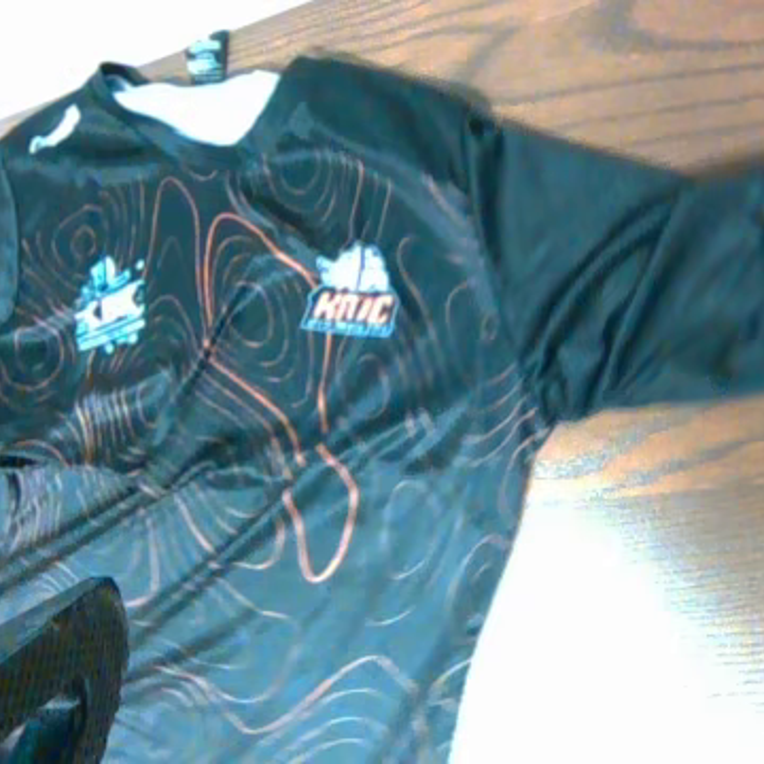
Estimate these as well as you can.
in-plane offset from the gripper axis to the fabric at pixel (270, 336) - 13.3 centimeters left, 9.8 centimeters down
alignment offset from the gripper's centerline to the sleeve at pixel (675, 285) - 11.5 centimeters right, 3.8 centimeters down
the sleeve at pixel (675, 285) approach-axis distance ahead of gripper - 29.0 centimeters
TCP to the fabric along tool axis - 36.9 centimeters
